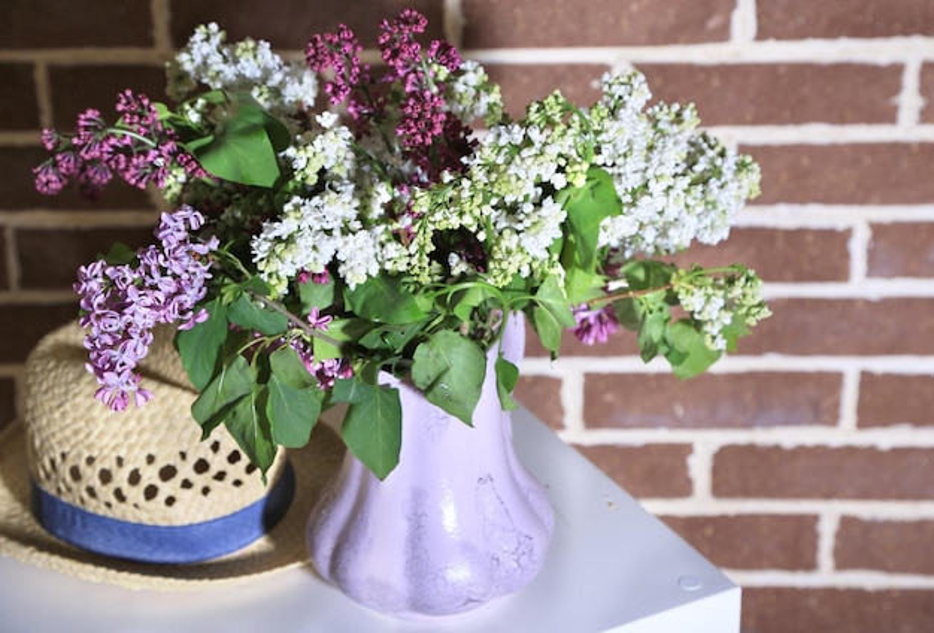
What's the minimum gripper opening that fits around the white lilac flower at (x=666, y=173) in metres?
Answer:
Approx. 0.098m
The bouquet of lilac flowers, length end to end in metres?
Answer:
Approx. 0.463m
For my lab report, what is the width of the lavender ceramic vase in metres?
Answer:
Approx. 0.156m
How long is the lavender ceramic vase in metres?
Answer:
Approx. 0.228m
